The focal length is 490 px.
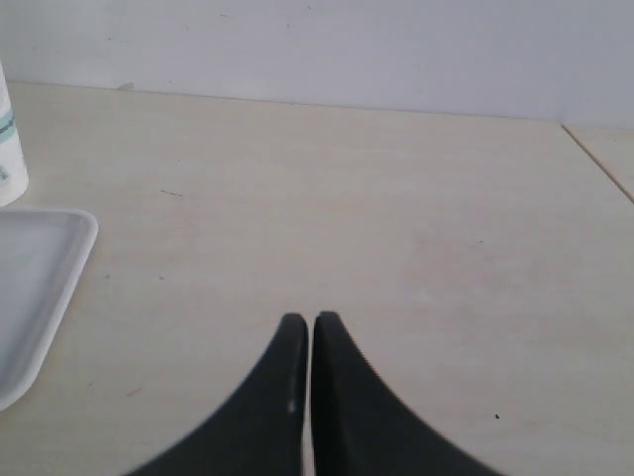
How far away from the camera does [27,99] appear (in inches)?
24.51

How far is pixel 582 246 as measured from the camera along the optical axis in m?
0.45

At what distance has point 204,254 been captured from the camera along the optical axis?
0.40 meters

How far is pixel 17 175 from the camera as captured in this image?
44.2 cm

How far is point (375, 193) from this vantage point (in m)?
0.50

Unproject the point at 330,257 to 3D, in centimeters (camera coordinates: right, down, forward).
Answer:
(1.2, 3.2, 40.9)

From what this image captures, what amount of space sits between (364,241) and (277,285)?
3.74 inches

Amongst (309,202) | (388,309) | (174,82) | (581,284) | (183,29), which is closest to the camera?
(388,309)

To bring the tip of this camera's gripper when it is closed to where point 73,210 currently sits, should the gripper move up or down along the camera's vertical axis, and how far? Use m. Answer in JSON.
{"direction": "up", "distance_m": 0.039}

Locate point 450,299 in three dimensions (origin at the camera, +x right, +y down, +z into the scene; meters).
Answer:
(0.104, 0.063, 0.379)

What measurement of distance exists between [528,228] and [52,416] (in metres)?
0.41

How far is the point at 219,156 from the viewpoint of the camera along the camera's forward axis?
54.0 cm

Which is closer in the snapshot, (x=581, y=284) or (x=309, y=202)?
(x=581, y=284)

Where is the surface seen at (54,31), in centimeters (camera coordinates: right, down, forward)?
(-33.1, -23.8, 62.7)

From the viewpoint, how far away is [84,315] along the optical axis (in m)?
0.34

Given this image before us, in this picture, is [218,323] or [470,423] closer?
[470,423]

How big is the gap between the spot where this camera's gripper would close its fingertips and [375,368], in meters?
0.21

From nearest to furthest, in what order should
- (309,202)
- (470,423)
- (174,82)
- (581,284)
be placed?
1. (470,423)
2. (581,284)
3. (309,202)
4. (174,82)

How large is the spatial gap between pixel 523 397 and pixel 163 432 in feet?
0.72

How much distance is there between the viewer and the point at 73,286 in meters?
0.36

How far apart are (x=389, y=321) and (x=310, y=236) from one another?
114 millimetres

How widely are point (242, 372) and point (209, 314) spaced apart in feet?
0.18

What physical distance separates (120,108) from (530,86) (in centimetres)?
53.7

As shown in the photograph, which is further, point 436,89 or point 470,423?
point 436,89

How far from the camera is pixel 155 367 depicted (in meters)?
0.31

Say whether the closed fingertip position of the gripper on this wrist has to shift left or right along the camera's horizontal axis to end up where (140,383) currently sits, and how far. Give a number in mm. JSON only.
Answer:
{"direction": "left", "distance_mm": 105}

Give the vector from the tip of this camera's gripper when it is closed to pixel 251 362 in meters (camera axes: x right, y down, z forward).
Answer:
(-0.041, 0.061, 0.195)
